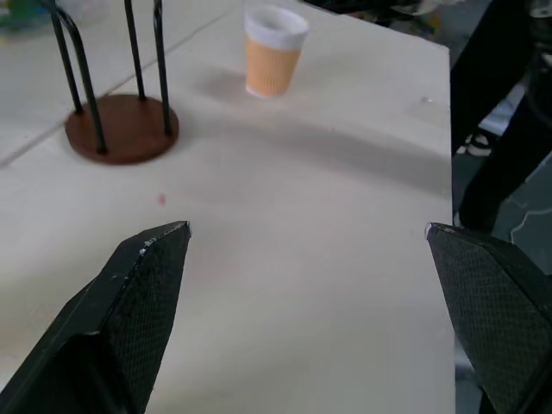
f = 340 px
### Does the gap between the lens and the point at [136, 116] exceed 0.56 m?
No

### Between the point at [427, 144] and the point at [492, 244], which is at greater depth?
Probably the point at [427, 144].

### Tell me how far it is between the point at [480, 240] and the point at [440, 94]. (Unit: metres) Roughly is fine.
I'd say 0.50 m.

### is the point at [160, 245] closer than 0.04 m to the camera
No

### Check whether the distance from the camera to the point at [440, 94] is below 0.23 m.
No

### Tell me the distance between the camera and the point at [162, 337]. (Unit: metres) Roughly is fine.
That's 0.08 m.

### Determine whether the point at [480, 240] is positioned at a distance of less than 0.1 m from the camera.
Yes

